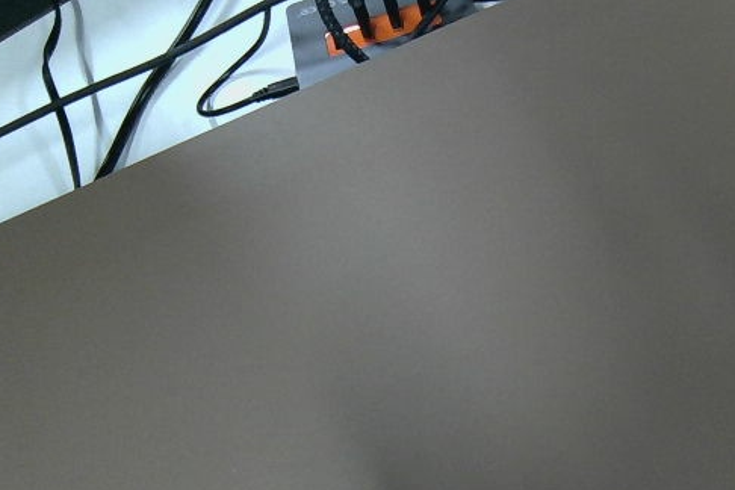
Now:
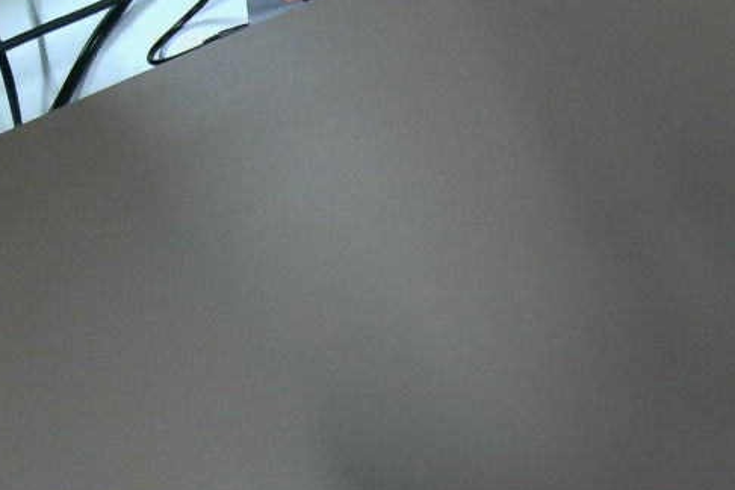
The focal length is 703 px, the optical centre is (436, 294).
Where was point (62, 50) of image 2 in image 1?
[114, 102]
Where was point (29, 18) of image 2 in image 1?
[81, 68]
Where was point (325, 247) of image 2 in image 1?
[382, 299]
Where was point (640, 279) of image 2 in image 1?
[684, 330]
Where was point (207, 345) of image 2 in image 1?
[273, 394]
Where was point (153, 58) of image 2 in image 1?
[202, 108]
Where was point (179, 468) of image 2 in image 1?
out of view
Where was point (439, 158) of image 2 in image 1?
[488, 213]
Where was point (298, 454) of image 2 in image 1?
out of view
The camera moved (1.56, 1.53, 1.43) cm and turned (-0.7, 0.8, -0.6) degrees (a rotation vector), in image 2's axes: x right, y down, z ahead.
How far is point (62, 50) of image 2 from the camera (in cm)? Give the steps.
Match in image 1: (114, 102)
Lens distortion: small
With the camera's turn undone = (114, 102) rotated by (0.7, -0.8, 0.6) degrees = (103, 88)
Parallax in x = 103 - 62 = 41 px
Pixels from centre = 103 - 436 = -333 px
Depth = (focal length * move right - pixels from centre * move ahead) / parallax = (703 * 1.56 - (-333) * 1.43) / 41 = (1096.68 - (-476.19)) / 41 = 1572.87 / 41 = 38.4 cm
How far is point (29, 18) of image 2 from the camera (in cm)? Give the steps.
Match in image 1: (81, 68)
Lens distortion: small
With the camera's turn undone = (81, 68) rotated by (0.7, -0.8, 0.6) degrees = (70, 53)
Parallax in x = 70 - 29 = 41 px
Pixels from centre = 70 - 436 = -366 px
Depth = (focal length * move right - pixels from centre * move ahead) / parallax = (703 * 1.56 - (-366) * 1.43) / 41 = (1096.68 - (-523.38)) / 41 = 1620.06 / 41 = 39.5 cm
